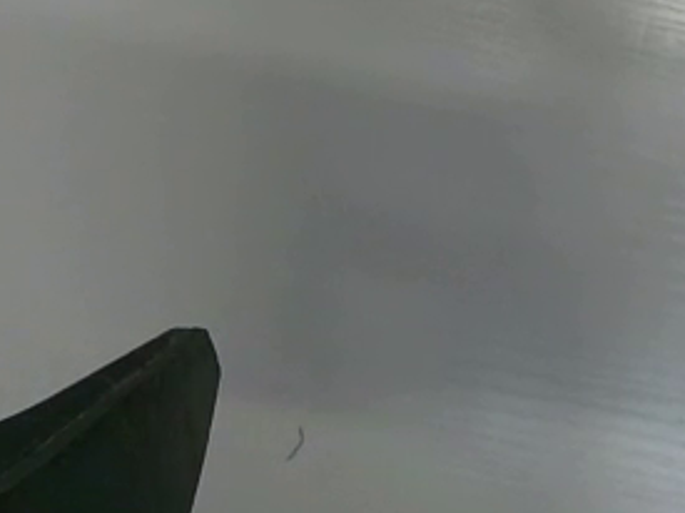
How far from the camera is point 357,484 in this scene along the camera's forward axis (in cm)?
26.8

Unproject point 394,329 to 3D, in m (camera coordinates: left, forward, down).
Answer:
(-0.014, 0.254, 0.019)

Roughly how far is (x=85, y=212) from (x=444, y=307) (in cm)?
9.6

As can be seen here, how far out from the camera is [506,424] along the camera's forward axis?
0.253 metres

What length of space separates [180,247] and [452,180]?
0.073 m

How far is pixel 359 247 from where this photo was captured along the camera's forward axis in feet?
0.821

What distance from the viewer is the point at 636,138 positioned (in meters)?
0.226

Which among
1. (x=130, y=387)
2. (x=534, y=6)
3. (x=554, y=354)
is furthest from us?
(x=554, y=354)

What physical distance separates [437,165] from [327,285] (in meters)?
0.043

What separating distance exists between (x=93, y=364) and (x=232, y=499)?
0.053 m

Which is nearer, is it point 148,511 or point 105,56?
point 148,511

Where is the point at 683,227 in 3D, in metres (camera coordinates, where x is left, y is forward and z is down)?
(-0.083, 0.229, -0.007)

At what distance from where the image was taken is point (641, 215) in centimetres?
23.1

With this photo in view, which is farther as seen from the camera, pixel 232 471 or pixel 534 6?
pixel 232 471

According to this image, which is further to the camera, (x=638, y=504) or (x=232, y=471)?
(x=232, y=471)

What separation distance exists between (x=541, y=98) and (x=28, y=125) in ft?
0.431

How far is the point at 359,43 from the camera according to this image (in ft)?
0.776

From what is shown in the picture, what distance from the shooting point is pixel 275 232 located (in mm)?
255

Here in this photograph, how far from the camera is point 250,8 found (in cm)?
24.1

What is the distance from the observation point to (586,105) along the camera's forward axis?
0.227 meters

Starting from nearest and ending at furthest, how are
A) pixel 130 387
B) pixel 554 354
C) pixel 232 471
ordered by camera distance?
1. pixel 130 387
2. pixel 554 354
3. pixel 232 471

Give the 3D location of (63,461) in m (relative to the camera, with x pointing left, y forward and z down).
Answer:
(0.028, 0.104, 0.021)
